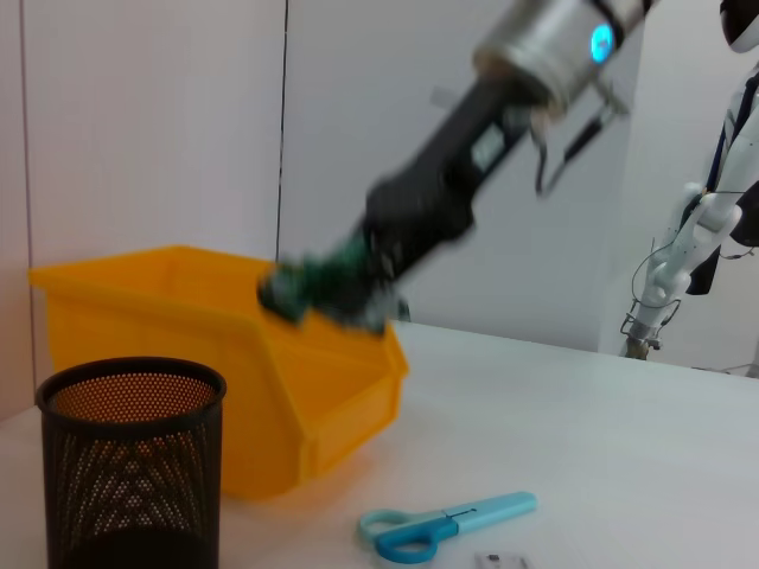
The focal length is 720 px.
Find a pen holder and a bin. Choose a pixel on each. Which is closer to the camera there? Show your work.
Pen holder: pixel (129, 462), depth ≈ 30.4 cm
Bin: pixel (179, 332), depth ≈ 42.6 cm
Depths: 30.4 < 42.6
Answer: pen holder
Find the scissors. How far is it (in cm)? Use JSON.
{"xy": [446, 524], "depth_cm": 40.9}
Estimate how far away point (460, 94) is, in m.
0.81
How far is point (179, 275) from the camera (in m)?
0.58
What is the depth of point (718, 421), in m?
0.62
